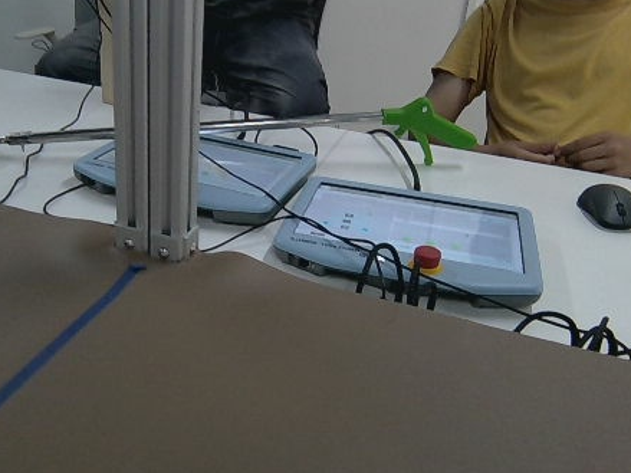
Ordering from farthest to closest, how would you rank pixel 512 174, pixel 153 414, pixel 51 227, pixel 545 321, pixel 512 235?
pixel 512 174 > pixel 512 235 > pixel 545 321 > pixel 51 227 > pixel 153 414

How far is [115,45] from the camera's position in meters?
0.472

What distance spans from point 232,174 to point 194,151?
1.307 ft

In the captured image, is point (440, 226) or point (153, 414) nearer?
point (153, 414)

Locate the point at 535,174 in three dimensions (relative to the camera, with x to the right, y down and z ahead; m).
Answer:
(0.354, -0.100, 1.103)

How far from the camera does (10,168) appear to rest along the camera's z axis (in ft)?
3.031

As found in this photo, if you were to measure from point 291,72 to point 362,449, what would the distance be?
43.61 inches

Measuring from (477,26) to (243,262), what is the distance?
1.072 metres

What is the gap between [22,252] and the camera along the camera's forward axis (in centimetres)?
54.5

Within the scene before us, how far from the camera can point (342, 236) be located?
0.790 metres

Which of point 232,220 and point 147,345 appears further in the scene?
point 232,220

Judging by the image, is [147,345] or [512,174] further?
[512,174]

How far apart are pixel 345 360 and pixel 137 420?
0.492 ft

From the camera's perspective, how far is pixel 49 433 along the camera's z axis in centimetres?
37.8

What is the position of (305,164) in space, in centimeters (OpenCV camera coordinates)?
(-1.5, -10.5, 96.9)

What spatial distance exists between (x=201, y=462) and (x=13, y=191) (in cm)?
62.3

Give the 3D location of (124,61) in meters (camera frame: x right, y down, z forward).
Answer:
(-0.142, -0.130, 0.482)

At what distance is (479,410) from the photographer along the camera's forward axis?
43.9 centimetres

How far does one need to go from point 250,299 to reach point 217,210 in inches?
12.81

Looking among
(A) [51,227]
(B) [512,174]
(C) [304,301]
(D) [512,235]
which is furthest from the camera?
(B) [512,174]

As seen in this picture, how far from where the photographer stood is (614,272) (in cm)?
83.6

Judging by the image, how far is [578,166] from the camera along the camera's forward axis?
116.4cm

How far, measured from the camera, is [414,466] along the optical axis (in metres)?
0.391
